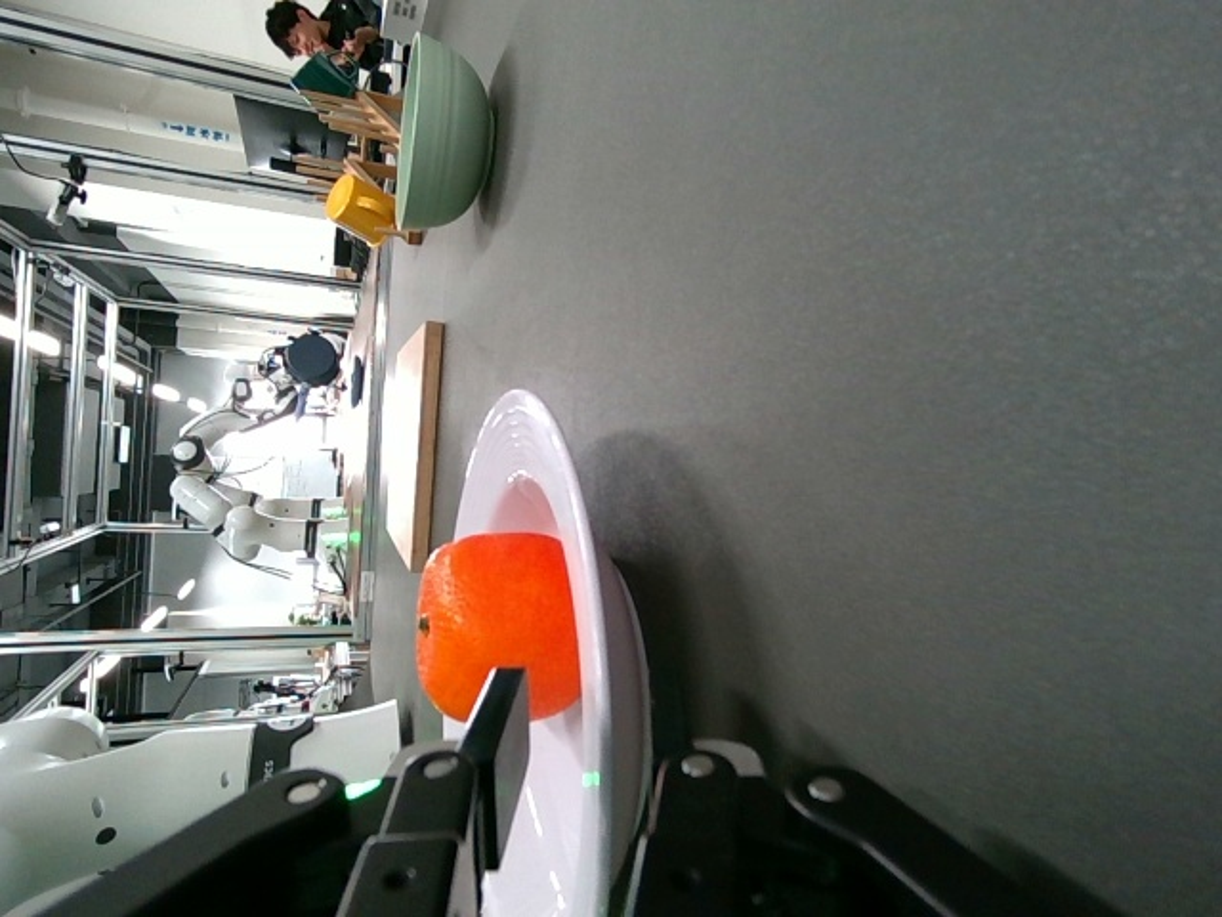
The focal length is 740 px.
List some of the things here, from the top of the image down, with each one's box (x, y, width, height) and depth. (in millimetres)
green bowl: [395, 32, 100, 197]; 478 mm
yellow mug: [327, 174, 68, 72]; 936 mm
white bowl: [456, 390, 195, 527]; 238 mm
orange fruit: [416, 533, 164, 187]; 225 mm

